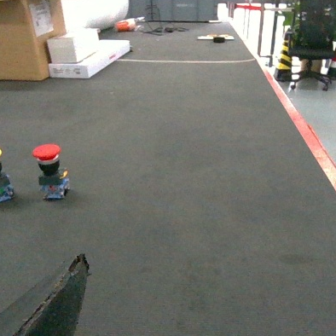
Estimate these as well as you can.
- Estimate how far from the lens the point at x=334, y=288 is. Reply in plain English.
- From where the picture was taken, the point at x=334, y=288 is about 13.9 in away.
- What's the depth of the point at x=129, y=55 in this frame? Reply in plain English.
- The distance from the camera to the point at x=129, y=55 comes out to 60.7 in.
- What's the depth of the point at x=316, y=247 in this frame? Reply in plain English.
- The depth of the point at x=316, y=247 is 16.4 in.
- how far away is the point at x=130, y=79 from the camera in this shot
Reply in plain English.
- The camera sees the point at x=130, y=79 at a depth of 46.2 in.
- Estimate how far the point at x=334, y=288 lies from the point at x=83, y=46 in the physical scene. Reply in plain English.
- The direct distance between the point at x=83, y=46 and the point at x=334, y=288 works out to 44.8 in.
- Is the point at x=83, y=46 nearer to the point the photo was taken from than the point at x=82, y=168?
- No.
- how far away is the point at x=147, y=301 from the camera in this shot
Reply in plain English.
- The point at x=147, y=301 lies at roughly 13.7 in from the camera.
